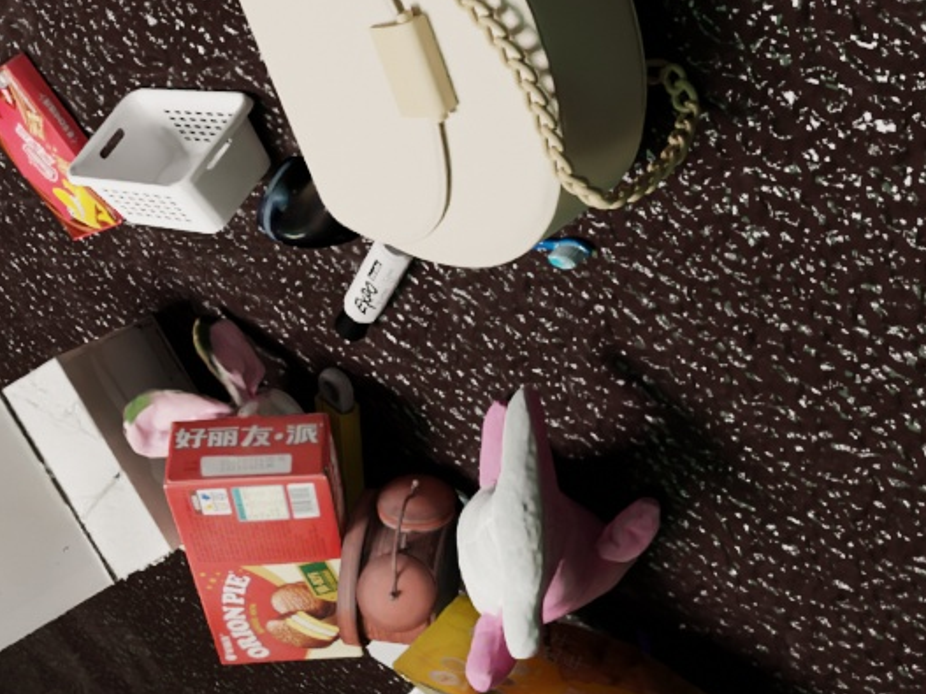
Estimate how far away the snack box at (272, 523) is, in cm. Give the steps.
Edge pixels: (258, 415), (258, 663)
Real size: about 18.2 cm
Size in the image = 663 - 415 = 248 px
Focal length: about 1610 px
Depth = focal length * real size / size in the image = 1610 * 18.2 / 248 = 118.2 cm
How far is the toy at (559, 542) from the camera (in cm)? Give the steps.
Edge pixels: (651, 498), (477, 691)
Real size: about 16.3 cm
Size in the image = sqrt((651 - 477)^2 + (691 - 498)^2) = 260 px
Depth = focal length * real size / size in the image = 1610 * 16.3 / 260 = 100.9 cm
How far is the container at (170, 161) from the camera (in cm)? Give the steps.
Edge pixels: (70, 165), (271, 165)
Real size: about 12.7 cm
Size in the image = 271 - 70 = 201 px
Depth = focal length * real size / size in the image = 1610 * 12.7 / 201 = 101.7 cm
